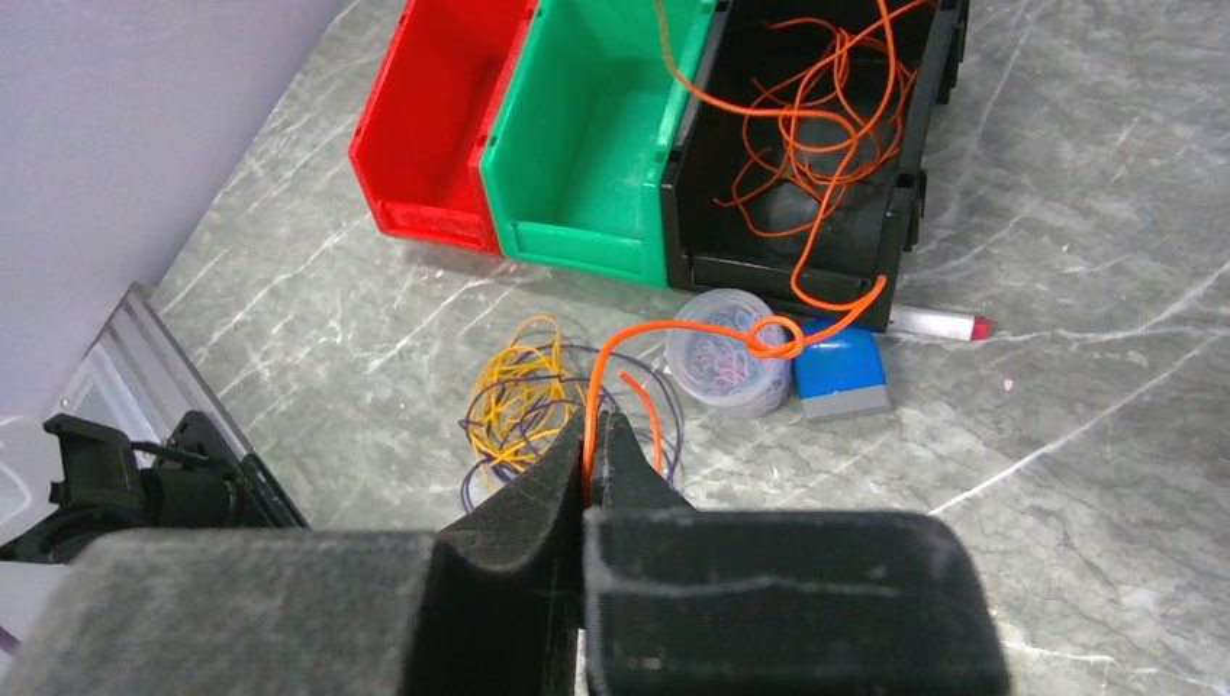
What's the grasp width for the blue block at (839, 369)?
roughly 4.3 centimeters
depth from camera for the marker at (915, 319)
roughly 32.5 centimeters
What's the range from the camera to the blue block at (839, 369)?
roughly 32.1 centimeters
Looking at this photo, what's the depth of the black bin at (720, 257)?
roughly 33.6 centimeters
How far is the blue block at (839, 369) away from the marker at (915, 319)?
roughly 4.9 centimeters
